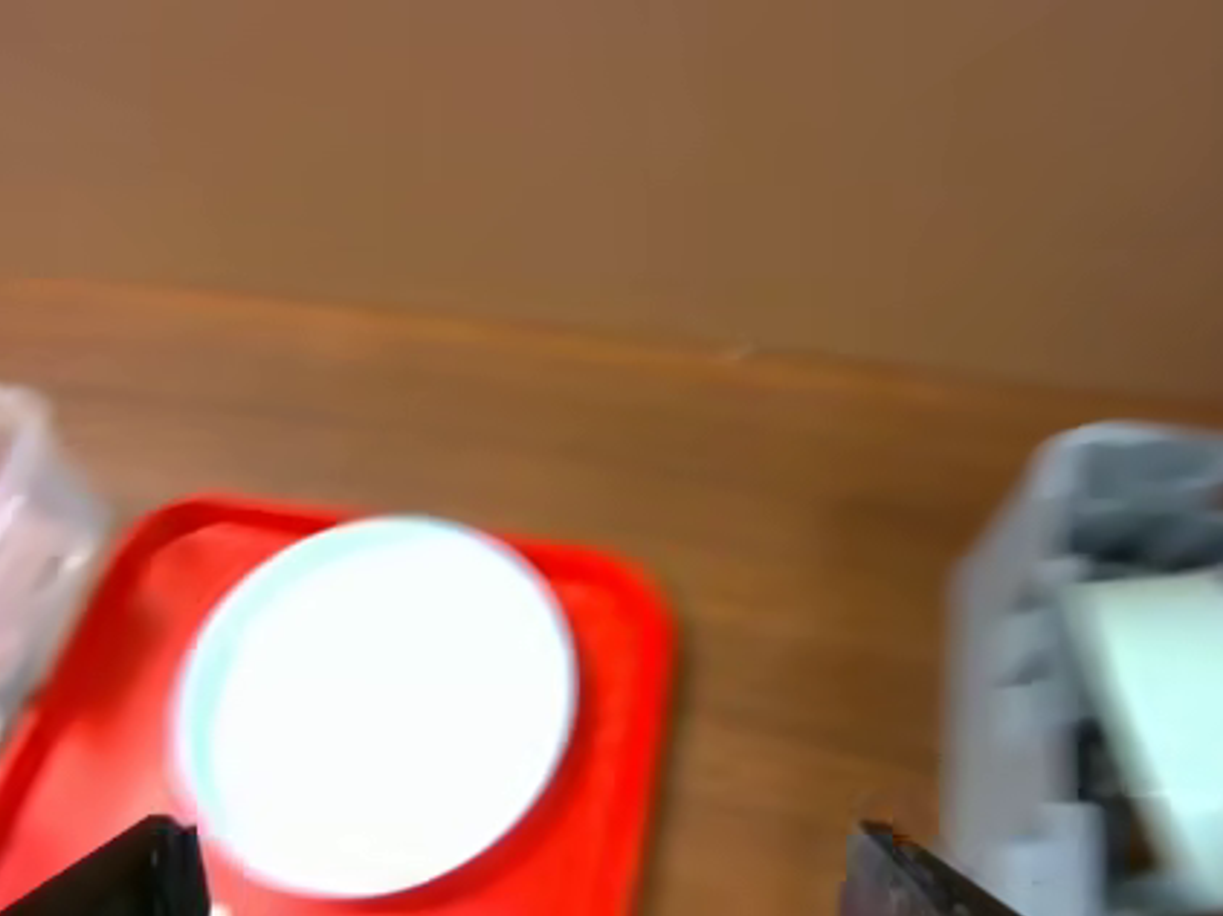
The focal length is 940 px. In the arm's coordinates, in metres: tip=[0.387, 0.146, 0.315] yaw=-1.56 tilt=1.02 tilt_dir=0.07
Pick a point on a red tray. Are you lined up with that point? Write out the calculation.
Red tray: pixel (531, 911)
Spot straight below the gripper: below the picture
Error right in the picture ≈ -0.021 m
Error up in the picture ≈ 0.058 m
Picture right, in the arm's axes = (cos(yaw), sin(yaw)) = (cos(-1.56), sin(-1.56)) = (0.011, -1.000)
Picture up, in the arm's axes = (-sin(yaw), cos(yaw)) = (1.000, 0.011)
Move = error right * picture right + error up * picture up = -0.021 * (0.011, -1.000) + 0.058 * (1.000, 0.011) = (0.058, 0.022) m
Target = tip + move = (0.387, 0.146) + (0.058, 0.022) = (0.445, 0.168) m
Length of the move = sqrt(0.058^2 + 0.022^2) = 0.062 m
Lined up (within 0.02 m)? 0.062 >= 0.02, so no
